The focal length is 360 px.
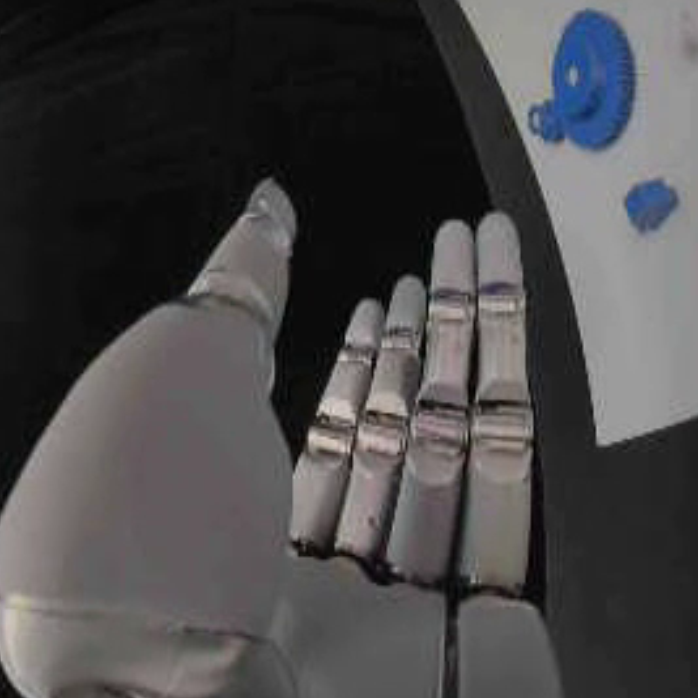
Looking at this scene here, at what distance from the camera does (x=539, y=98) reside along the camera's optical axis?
21.4 centimetres

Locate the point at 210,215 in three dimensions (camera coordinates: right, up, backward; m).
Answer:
(-0.290, 0.233, -0.701)

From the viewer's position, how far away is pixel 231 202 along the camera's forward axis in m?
0.711

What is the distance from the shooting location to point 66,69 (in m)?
0.855

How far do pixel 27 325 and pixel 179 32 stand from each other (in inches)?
34.69

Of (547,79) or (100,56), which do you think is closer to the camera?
(547,79)

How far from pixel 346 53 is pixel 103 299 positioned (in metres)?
0.804

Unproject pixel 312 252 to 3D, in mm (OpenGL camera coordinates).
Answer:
(-69, 151, -683)

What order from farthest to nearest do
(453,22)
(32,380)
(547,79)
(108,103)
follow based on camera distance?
1. (108,103)
2. (32,380)
3. (453,22)
4. (547,79)

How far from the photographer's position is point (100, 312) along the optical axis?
0.628 metres

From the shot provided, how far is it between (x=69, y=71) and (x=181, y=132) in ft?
2.190

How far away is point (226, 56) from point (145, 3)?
1.853 feet

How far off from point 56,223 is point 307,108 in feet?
2.268

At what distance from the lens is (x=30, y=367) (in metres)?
0.577

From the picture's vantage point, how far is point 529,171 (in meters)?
0.250

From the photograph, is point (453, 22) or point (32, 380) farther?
point (32, 380)

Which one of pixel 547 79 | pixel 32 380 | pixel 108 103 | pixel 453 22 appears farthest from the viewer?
pixel 108 103

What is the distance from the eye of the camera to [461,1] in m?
0.284

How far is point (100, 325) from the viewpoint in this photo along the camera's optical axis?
0.620 meters

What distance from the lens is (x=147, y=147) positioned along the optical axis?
751mm

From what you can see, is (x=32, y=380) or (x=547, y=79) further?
(x=32, y=380)

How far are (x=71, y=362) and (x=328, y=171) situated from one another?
65.0 cm

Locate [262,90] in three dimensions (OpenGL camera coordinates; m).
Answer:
(-0.197, 0.537, -0.806)
